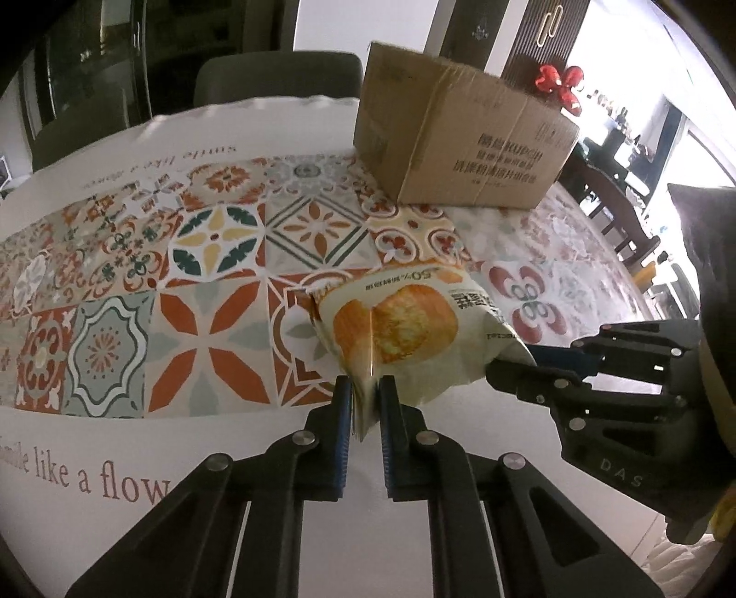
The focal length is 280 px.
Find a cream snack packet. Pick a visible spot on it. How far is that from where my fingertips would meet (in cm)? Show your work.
Where the fingertips would meet: at (364, 386), depth ~ 13.1 cm
Cream snack packet: at (422, 324), depth ~ 12.3 cm
Ahead = object depth - fingertip depth = 12.3 - 13.1 = -0.8 cm
Right of the fingertips ~ 2.6 cm
Down from the fingertips ~ -2.9 cm
Distance = sqrt(ahead**2 + right**2 + down**2) = sqrt((-0.8)**2 + 2.6**2 + (-2.9)**2) = 4.0 cm
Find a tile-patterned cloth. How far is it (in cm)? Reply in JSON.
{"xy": [157, 297], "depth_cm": 17.0}
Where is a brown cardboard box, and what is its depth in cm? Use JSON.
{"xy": [443, 134], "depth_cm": 19.9}
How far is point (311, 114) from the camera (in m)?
0.39
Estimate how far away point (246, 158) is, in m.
0.28
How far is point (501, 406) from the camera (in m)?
0.17
